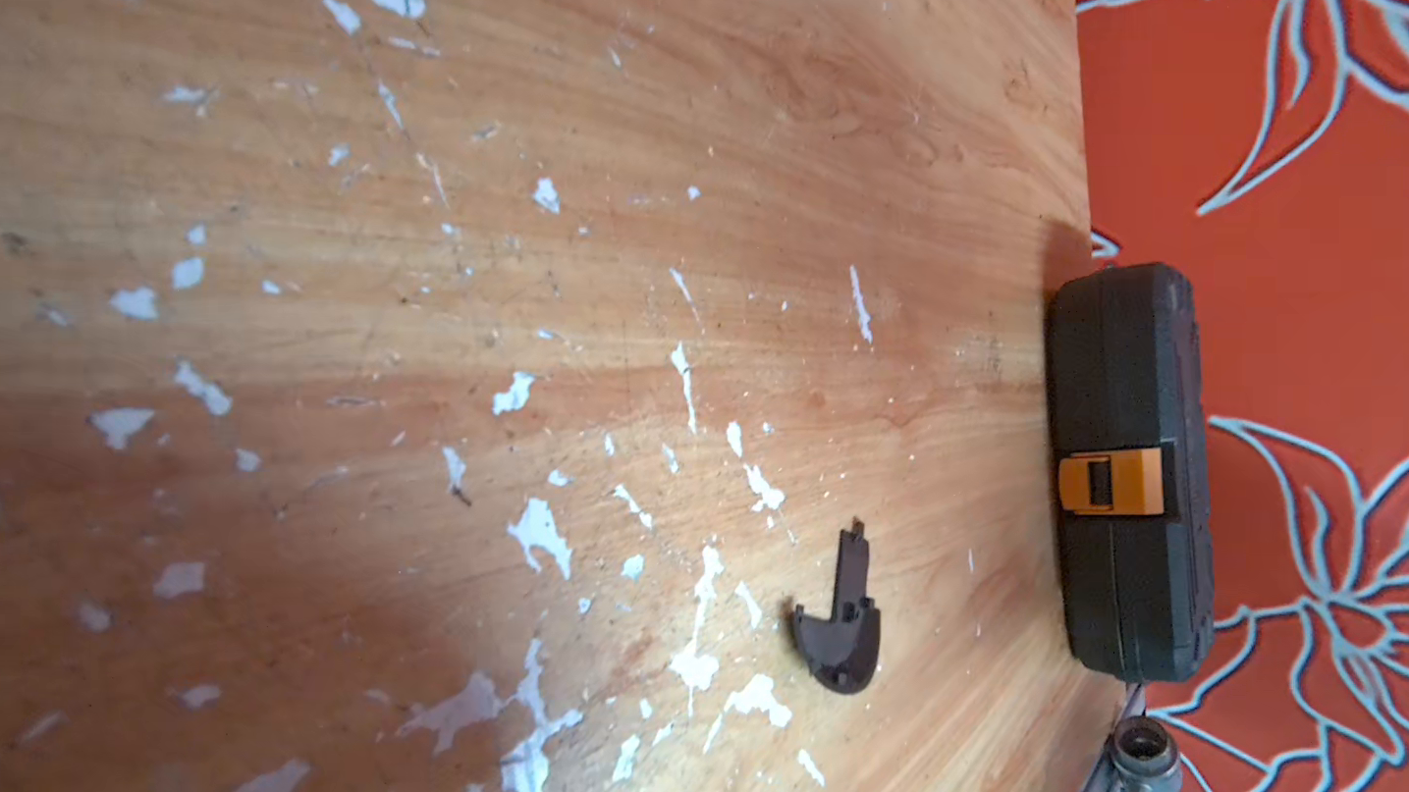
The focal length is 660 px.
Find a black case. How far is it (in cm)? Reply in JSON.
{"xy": [1120, 321], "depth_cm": 39.6}
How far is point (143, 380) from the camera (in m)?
0.098
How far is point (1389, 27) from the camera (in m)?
0.469
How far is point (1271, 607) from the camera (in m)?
0.563
